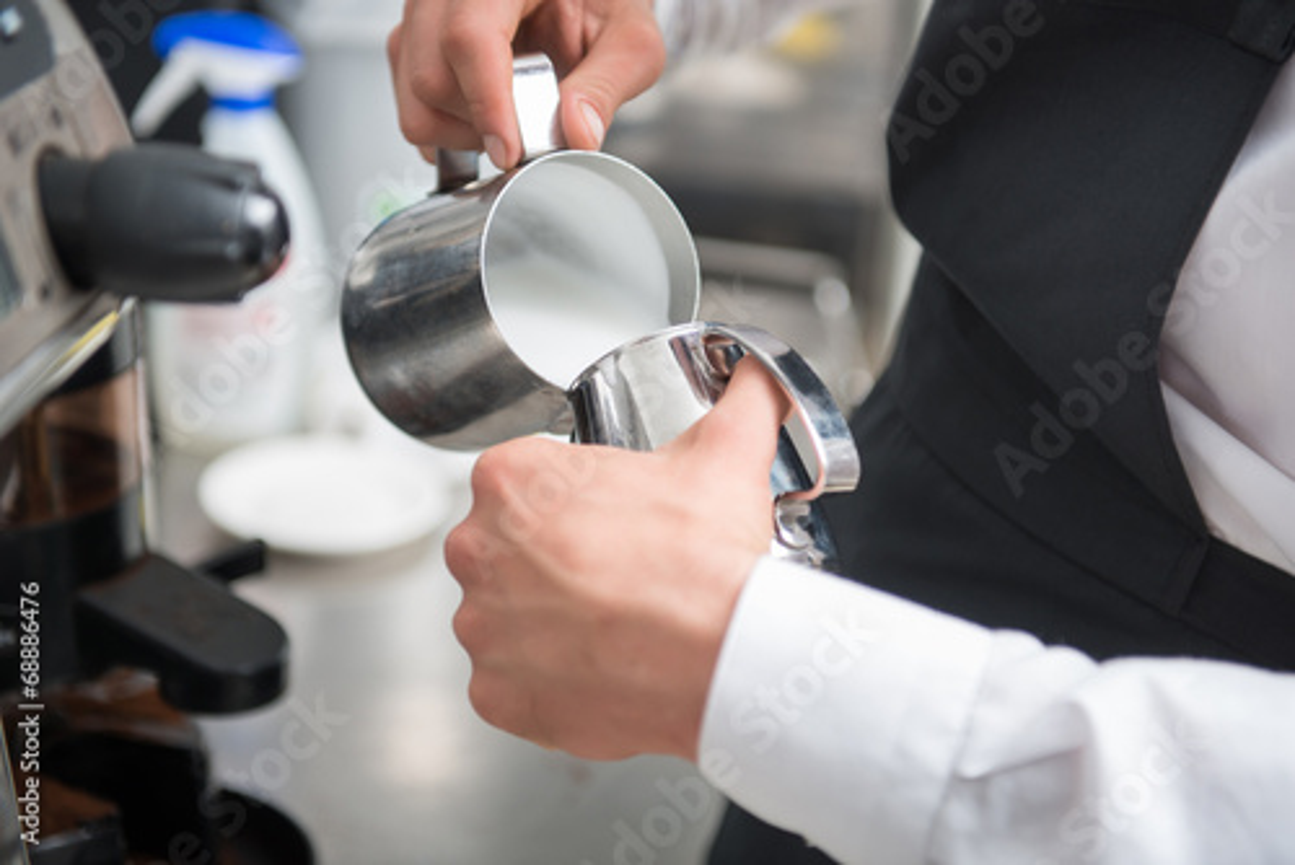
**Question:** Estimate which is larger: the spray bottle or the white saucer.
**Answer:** The spray bottle.

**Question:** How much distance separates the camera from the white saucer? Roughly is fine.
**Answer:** ~4 ft.

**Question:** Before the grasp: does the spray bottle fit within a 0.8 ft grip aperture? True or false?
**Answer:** True.

